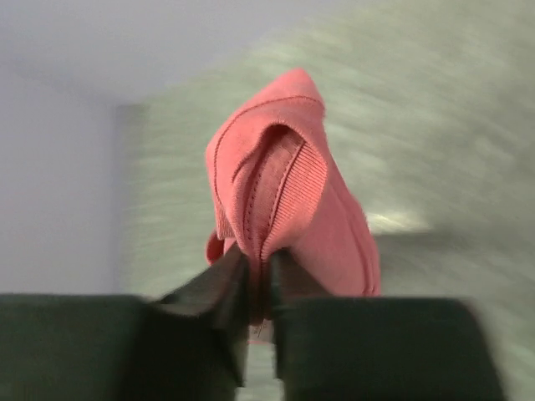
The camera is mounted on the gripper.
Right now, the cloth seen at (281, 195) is 0.038m from the gripper tips.
